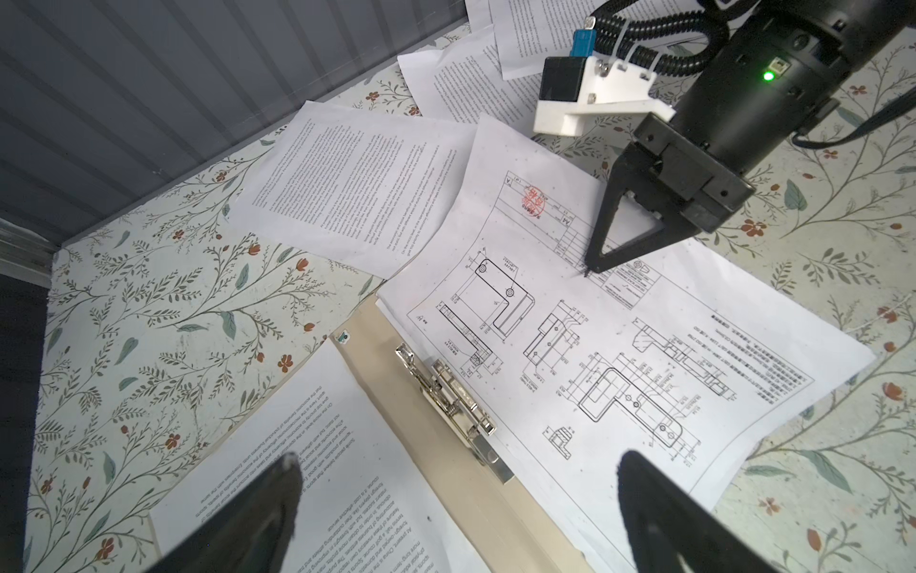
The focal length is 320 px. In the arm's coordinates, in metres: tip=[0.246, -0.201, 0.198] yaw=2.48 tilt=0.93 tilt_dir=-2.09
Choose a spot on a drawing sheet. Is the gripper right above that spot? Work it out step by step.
Drawing sheet: at (660, 356)
Going straight down, the gripper lands at: (498, 459)
Offset right in the image ≈ 0.137 m
Offset up in the image ≈ 0.068 m
Image right, in the arm's axes = (cos(yaw), sin(yaw)) = (cos(2.48), sin(2.48)) = (-0.789, 0.614)
Image up, in the arm's axes = (-sin(yaw), cos(yaw)) = (-0.614, -0.789)
Move = offset right × image right + offset up × image up = 0.137 × (-0.789, 0.614) + 0.068 × (-0.614, -0.789) = (-0.150, 0.030) m
New position = tip + move = (0.246, -0.201) + (-0.150, 0.030) = (0.096, -0.171) m
Length of the move = √((-0.150)² + 0.030²) = 0.153 m
Lined up (within 0.02 m)? 0.153 ≥ 0.02, so no
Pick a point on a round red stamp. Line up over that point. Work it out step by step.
Round red stamp: at (536, 201)
Going straight down, the gripper lands at: (498, 459)
Offset right in the image ≈ 0.051 m
Offset up in the image ≈ 0.201 m
Image right, in the arm's axes = (cos(yaw), sin(yaw)) = (cos(2.48), sin(2.48)) = (-0.789, 0.614)
Image up, in the arm's axes = (-sin(yaw), cos(yaw)) = (-0.614, -0.789)
Move = offset right × image right + offset up × image up = 0.051 × (-0.789, 0.614) + 0.201 × (-0.614, -0.789) = (-0.164, -0.127) m
New position = tip + move = (0.246, -0.201) + (-0.164, -0.127) = (0.082, -0.328) m
Length of the move = √((-0.164)² + (-0.127)²) = 0.207 m
Lined up before moving (within 0.02 m)? 0.207 ≥ 0.02, so no
